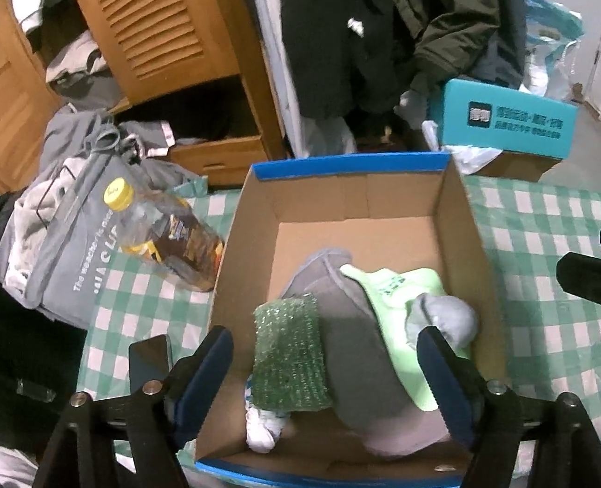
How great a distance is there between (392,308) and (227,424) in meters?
0.187

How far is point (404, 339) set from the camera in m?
0.213

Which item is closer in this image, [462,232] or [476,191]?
[462,232]

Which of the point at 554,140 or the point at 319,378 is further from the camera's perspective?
the point at 554,140

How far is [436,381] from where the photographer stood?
0.266 ft

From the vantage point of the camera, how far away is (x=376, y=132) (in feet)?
2.766

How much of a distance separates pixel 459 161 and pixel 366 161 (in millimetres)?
320

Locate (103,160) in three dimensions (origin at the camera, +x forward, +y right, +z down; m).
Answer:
(0.439, -0.385, -0.162)

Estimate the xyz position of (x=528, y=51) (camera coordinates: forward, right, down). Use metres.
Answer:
(0.343, 0.460, -0.414)

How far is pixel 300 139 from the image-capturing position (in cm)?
71.1

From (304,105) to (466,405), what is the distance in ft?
1.937

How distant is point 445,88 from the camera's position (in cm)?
42.2

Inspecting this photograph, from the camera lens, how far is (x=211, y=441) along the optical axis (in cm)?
18.7

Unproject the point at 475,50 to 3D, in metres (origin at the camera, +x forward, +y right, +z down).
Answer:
(0.356, 0.307, -0.359)

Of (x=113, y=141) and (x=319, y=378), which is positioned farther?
(x=113, y=141)

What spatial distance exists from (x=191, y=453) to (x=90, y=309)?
0.328 meters

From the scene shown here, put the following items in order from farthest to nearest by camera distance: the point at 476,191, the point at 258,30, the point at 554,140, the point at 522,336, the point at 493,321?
the point at 258,30 → the point at 554,140 → the point at 476,191 → the point at 522,336 → the point at 493,321

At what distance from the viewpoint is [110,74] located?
0.652 m

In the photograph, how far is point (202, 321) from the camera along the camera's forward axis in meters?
0.360

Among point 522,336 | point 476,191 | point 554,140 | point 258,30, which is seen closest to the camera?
point 522,336

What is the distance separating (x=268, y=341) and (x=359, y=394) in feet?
0.313

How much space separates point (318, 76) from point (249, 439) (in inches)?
23.14

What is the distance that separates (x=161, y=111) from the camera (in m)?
0.861
